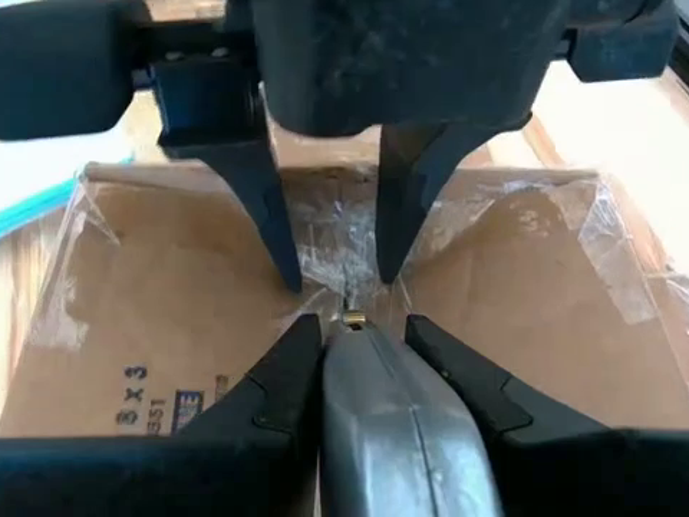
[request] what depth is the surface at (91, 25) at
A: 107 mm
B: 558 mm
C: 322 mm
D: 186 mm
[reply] A
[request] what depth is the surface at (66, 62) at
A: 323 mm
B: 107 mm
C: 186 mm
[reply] B
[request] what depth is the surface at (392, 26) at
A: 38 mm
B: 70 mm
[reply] B
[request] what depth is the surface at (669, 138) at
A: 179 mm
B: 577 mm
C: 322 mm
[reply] C
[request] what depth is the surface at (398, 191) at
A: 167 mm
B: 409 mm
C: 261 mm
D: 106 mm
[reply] A
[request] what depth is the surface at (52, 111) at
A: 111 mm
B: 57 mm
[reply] A
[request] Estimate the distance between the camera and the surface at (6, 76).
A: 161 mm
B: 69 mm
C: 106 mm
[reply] C
